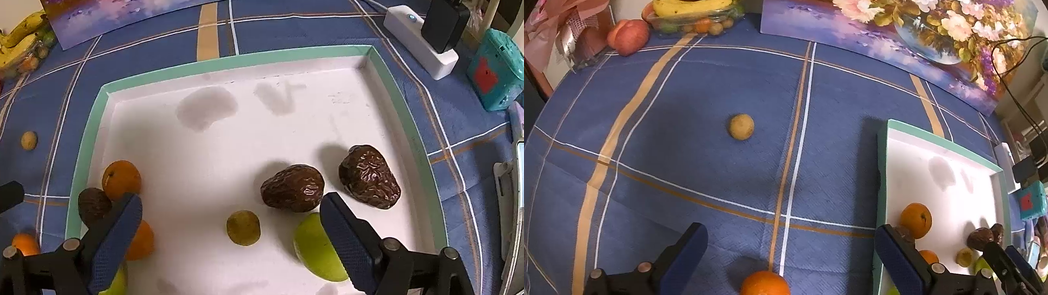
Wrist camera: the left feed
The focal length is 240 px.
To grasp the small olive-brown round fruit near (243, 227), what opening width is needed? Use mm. It measures about 23 millimetres.
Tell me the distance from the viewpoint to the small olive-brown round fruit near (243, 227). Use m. The depth is 0.147 metres.
